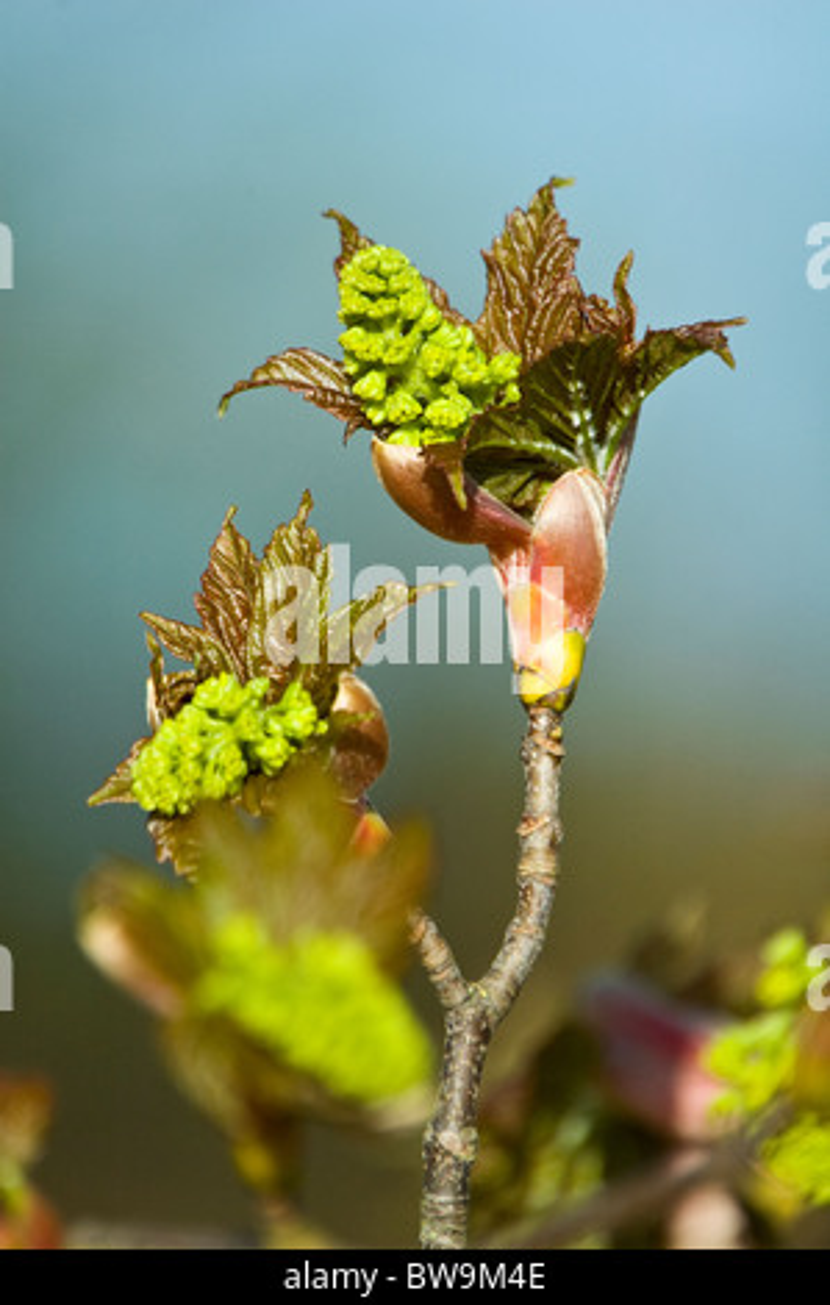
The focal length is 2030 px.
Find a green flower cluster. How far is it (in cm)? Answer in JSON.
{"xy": [317, 1009], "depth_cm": 21.0}
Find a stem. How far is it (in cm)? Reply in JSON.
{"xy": [487, 992], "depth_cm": 23.0}
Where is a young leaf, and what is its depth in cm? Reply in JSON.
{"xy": [229, 592], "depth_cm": 24.1}
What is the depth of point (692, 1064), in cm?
24.1
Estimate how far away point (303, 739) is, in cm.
23.0
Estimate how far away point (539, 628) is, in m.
0.24
